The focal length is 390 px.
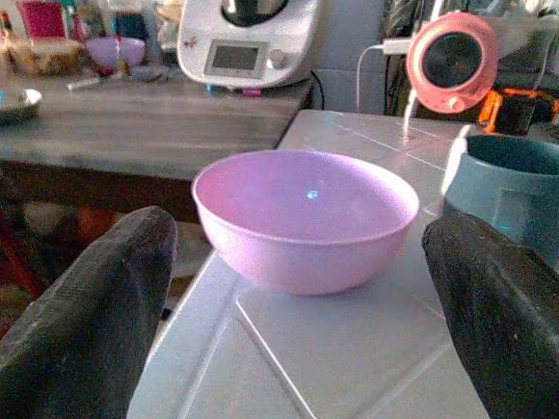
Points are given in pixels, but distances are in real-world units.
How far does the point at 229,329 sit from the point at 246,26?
28.28 inches

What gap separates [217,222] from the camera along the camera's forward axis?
0.692 feet

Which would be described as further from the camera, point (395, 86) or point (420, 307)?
point (395, 86)

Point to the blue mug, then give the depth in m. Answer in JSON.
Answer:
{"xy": [513, 196], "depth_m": 0.208}

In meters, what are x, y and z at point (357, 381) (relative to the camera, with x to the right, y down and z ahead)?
(0.038, 0.086, 0.195)

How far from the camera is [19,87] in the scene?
0.785m

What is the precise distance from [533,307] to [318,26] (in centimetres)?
81.9

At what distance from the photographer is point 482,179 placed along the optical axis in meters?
0.217

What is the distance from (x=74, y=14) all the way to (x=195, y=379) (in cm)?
112.5

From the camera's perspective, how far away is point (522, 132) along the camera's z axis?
1.931 feet

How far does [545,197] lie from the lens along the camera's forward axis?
20.5cm

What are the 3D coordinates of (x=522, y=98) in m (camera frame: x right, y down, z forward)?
(0.357, -0.163, 0.577)

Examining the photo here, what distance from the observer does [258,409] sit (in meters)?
0.180

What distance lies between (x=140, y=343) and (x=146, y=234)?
0.022 m

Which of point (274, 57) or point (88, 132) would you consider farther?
point (274, 57)

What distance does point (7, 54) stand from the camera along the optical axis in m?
0.816

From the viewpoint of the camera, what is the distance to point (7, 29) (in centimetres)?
85.7

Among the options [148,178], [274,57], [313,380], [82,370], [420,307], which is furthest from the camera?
[274,57]

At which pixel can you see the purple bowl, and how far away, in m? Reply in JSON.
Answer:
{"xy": [304, 216], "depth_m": 0.293}
